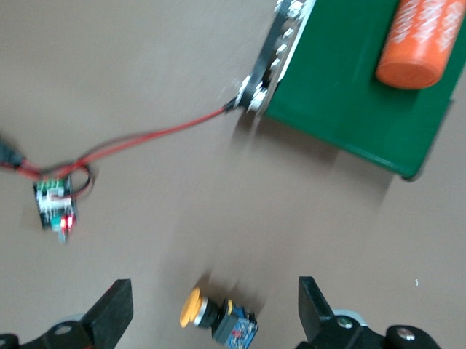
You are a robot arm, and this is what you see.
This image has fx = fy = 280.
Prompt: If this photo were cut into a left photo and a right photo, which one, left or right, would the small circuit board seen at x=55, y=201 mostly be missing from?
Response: right

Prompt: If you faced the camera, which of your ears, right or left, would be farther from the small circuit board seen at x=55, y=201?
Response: left

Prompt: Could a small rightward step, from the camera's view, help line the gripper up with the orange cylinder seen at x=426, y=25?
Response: yes

